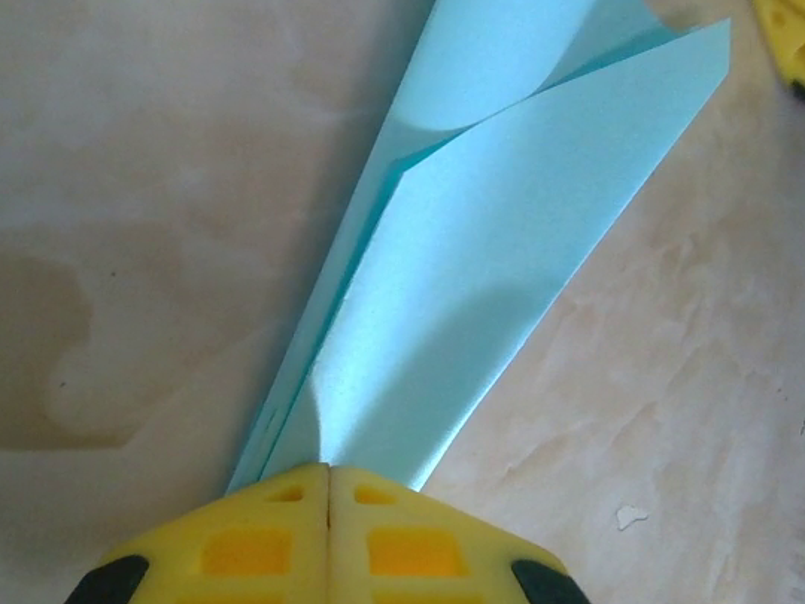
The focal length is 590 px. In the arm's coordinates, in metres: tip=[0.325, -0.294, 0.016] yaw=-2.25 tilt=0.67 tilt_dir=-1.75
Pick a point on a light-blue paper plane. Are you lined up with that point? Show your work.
Light-blue paper plane: pixel (547, 94)
Spot straight below the gripper: (321, 490)
Gap right in the image: about 0.048 m
Gap up in the image: about 0.067 m
Image right, in the arm's axes = (cos(yaw), sin(yaw)) = (cos(-2.25), sin(-2.25)) = (-0.628, -0.778)
Image up, in the arm's axes = (-sin(yaw), cos(yaw)) = (0.778, -0.628)
Move = gap right * image right + gap up * image up = 0.048 * (-0.628, -0.778) + 0.067 * (0.778, -0.628) = (0.022, -0.079) m
New position = tip + move = (0.325, -0.294) + (0.022, -0.079) = (0.347, -0.373) m
Distance to move = sqrt(0.022^2 + (-0.079)^2) = 0.082 m
Lined up (within 0.02 m)? 0.082 >= 0.02, so no
